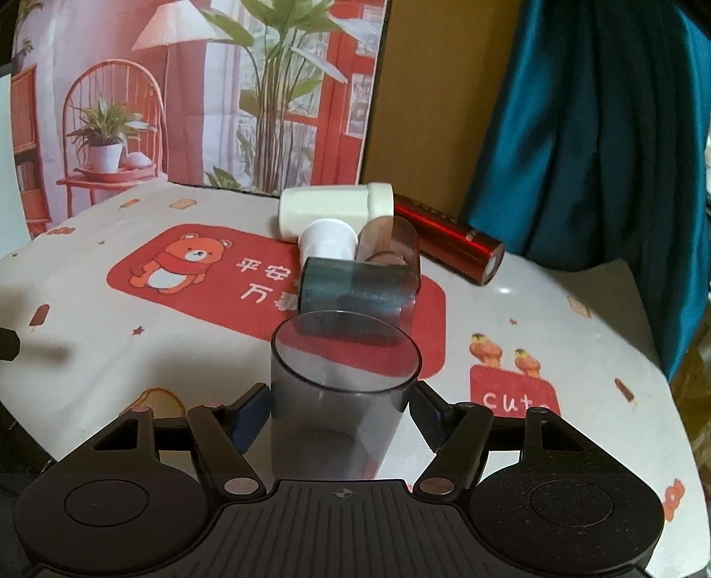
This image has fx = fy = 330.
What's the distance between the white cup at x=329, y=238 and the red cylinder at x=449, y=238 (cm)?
Roughly 16.0 cm.

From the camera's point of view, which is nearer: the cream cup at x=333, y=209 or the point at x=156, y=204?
The cream cup at x=333, y=209.

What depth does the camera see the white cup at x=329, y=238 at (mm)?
Roughly 315 mm.

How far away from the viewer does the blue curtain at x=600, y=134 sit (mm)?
Roughly 287 mm.

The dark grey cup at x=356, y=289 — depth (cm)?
Roughly 25.3 cm.

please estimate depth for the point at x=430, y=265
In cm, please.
Roughly 41.1 cm.

